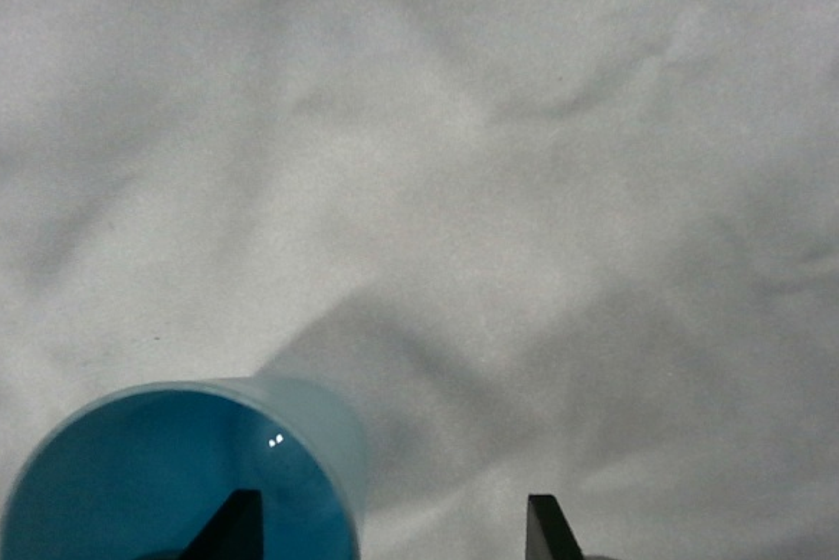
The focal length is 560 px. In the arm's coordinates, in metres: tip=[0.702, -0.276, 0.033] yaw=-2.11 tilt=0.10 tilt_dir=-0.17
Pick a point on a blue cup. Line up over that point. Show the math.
Blue cup: at (182, 520)
Spot straight below the gripper: (402, 495)
Offset right in the image ≈ -0.066 m
Offset up in the image ≈ 0.001 m
Image right, in the arm's axes = (cos(yaw), sin(yaw)) = (cos(-2.11), sin(-2.11)) = (-0.513, -0.858)
Image up, in the arm's axes = (-sin(yaw), cos(yaw)) = (0.858, -0.513)
Move = offset right · image right + offset up · image up = -0.066 · (-0.513, -0.858) + 0.001 · (0.858, -0.513) = (0.035, 0.056) m
Target = tip + move = (0.702, -0.276) + (0.035, 0.056) = (0.737, -0.220) m
Length of the move = √(0.035² + 0.056²) = 0.066 m
Already lined up (within 0.02 m)? 0.066 ≥ 0.02, so no
